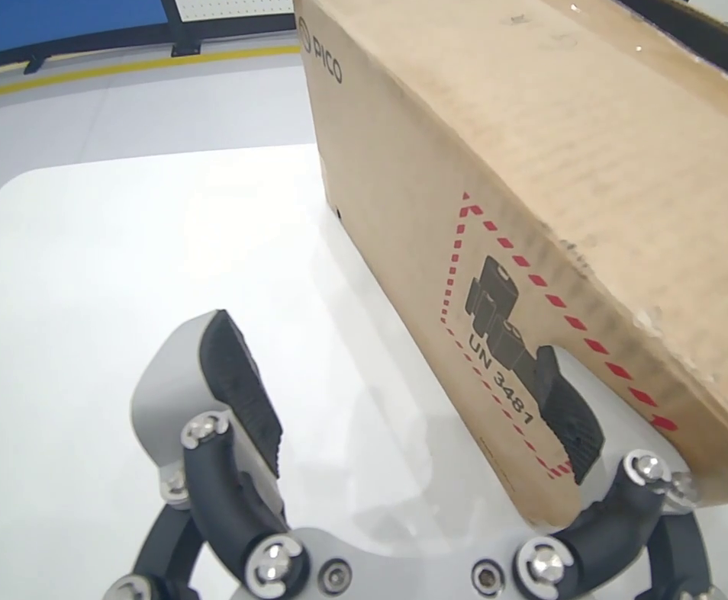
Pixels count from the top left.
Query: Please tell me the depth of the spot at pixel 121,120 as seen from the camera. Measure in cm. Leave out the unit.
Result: 159.6
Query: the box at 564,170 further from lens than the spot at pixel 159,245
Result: nope
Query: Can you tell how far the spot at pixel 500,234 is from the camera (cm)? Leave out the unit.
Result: 11.6
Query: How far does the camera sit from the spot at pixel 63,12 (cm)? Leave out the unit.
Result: 168.4
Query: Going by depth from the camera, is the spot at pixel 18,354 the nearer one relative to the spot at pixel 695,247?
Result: nope
